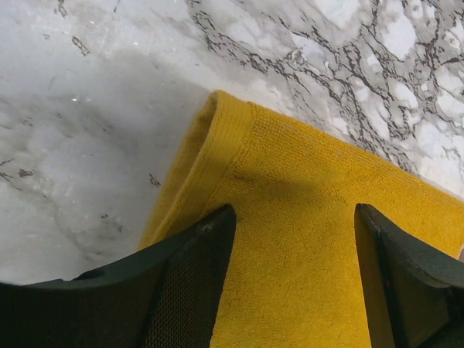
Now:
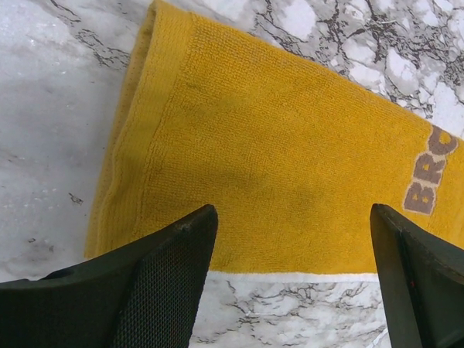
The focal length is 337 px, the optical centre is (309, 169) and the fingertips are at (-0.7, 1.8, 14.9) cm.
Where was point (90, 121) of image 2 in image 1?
[186, 103]
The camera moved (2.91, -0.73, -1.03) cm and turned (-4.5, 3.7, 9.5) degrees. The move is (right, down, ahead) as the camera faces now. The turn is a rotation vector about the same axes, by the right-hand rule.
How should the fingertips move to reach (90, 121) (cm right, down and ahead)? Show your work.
Same point in image 1: (186, 103)
Lens distortion: small
Without the rotation = (186, 103) rotated by (4.5, -3.7, -9.5) degrees = (147, 97)
Parallax in x = 147 - 90 = 57 px
Pixels from centre = 147 - 309 = -162 px
Depth = (focal length × move right - pixels from centre × move ahead) / parallax = (337 × 2.91 - (-162) × (-1.03)) / 57 = (980.67 - 166.86) / 57 = 813.81 / 57 = 14.3 cm
Right of the camera = (x - centre x) × depth / focal length = (90 - 309) × 14.3 / 337 = -9.3 cm
Down from the camera = (y - centre y) × depth / focal length = (121 - 169) × 14.3 / 337 = -2.0 cm
From the fingertips = (right, down, depth) - fingertips = (-9.3, -2.0, 14.3) - (-0.7, 1.8, 14.9) = (-8.6, -3.8, -0.6) cm
Between the fingers? no
